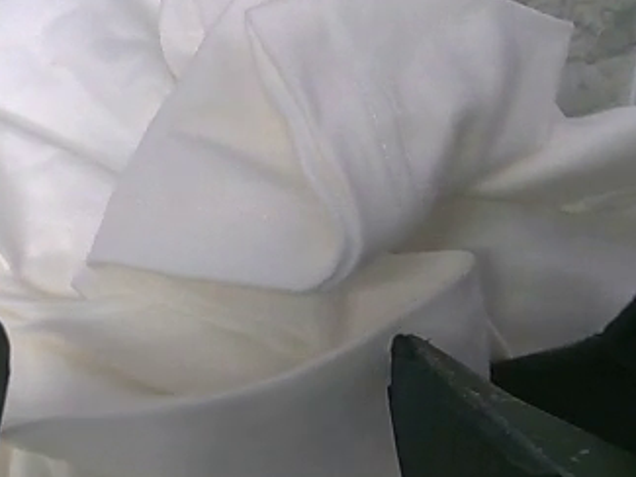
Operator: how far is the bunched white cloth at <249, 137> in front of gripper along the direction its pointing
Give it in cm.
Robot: 4.4 cm
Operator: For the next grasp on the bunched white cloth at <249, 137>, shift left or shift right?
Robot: Right
